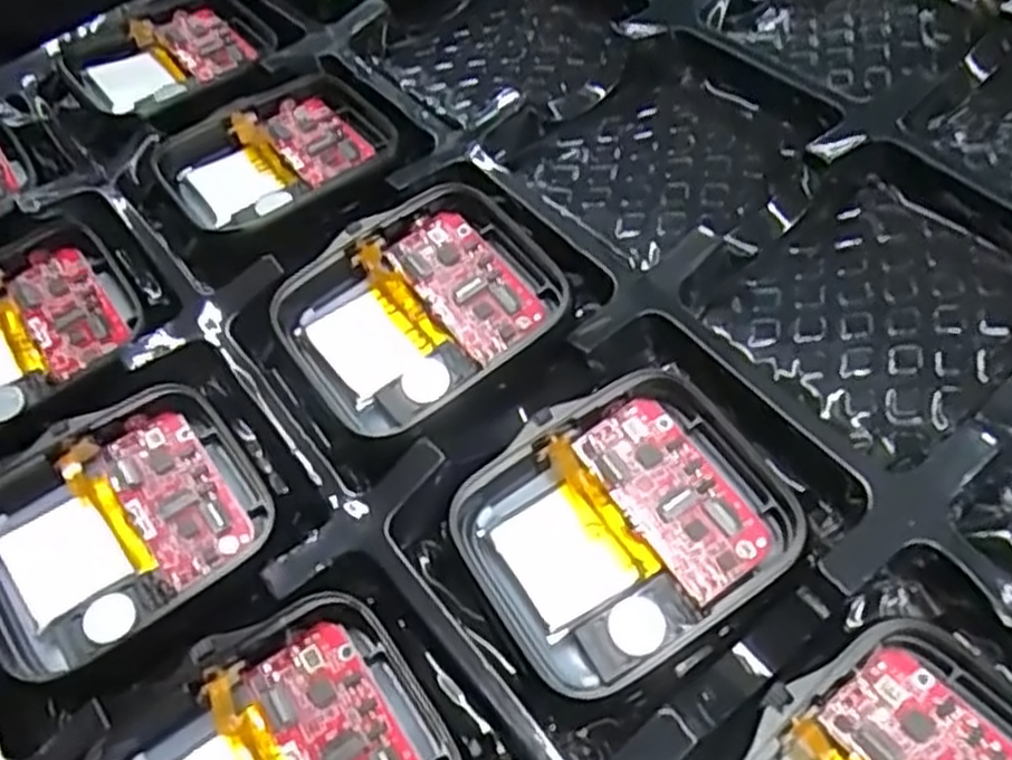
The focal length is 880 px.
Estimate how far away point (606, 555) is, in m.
0.121
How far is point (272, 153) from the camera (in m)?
0.168
